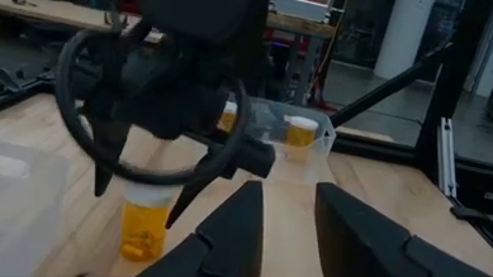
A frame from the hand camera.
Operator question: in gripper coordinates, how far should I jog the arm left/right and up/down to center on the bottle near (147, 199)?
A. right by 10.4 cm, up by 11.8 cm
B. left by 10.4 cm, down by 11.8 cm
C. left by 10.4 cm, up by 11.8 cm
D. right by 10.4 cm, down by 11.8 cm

B. left by 10.4 cm, down by 11.8 cm

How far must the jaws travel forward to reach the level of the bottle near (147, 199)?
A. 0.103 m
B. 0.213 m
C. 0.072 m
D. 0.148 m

B. 0.213 m

